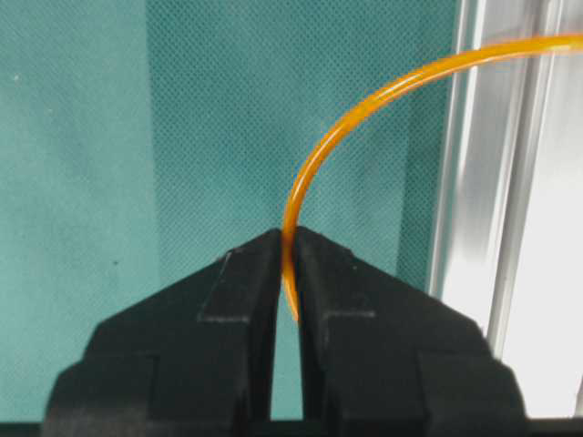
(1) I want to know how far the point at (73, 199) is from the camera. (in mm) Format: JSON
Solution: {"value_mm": 205}
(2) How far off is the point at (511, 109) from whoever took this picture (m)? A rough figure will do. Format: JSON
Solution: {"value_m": 0.16}
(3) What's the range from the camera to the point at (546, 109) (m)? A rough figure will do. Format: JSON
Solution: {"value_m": 0.16}
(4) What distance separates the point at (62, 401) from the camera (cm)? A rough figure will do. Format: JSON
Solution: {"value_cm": 7}
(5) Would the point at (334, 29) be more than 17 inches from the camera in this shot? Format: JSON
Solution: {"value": false}
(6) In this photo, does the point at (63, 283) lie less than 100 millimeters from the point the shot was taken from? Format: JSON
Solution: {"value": false}
